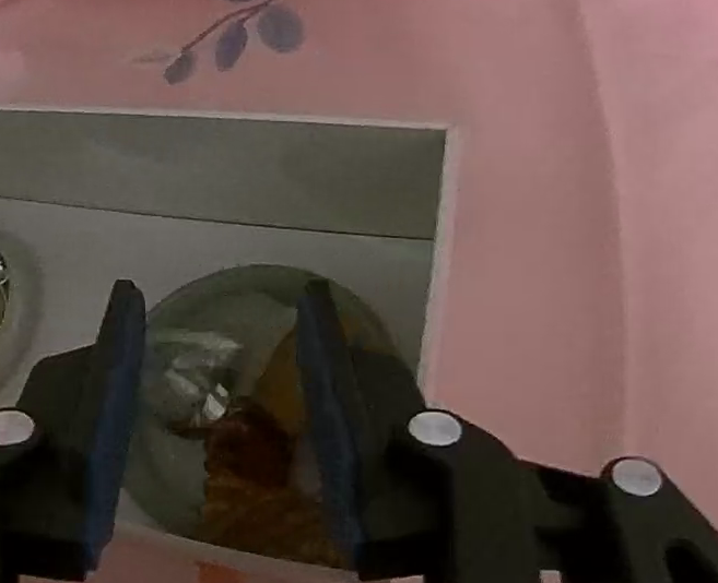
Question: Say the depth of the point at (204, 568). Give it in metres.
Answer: I'd estimate 0.145 metres.

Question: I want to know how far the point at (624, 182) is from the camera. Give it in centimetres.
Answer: About 18.1 centimetres from the camera.

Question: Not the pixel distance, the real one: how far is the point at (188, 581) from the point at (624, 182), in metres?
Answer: They're about 0.153 metres apart.

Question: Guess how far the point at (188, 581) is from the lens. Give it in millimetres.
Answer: The point at (188, 581) sits about 143 millimetres away.

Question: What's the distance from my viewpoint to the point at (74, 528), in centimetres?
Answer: Approximately 6.7 centimetres.

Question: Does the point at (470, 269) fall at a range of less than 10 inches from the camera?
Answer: yes

